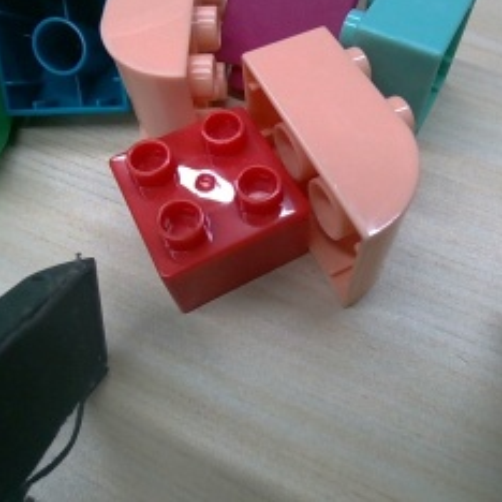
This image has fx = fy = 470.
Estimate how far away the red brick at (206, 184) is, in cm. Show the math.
Real size ~ 3.4 cm
Opposite edges: (180, 131), (253, 277)
Size in pixels = sqrt((253 - 180)**2 + (277 - 131)**2) = 163 px
Depth = focal length * real size / size in pixels = 470 * 3.4 / 163 = 9.8 cm
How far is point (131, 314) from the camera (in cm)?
10.2
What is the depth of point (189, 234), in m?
0.084
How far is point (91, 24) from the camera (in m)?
0.115
